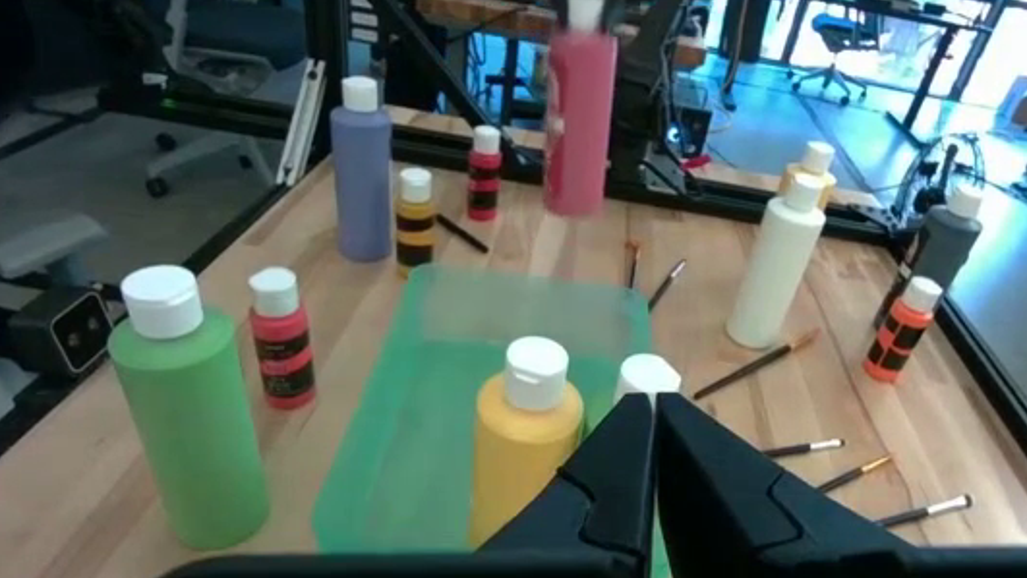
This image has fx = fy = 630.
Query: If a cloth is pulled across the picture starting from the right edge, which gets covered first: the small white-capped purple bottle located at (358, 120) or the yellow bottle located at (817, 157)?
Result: the yellow bottle
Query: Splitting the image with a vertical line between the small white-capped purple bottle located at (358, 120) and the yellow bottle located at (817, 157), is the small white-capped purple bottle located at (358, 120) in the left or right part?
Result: left
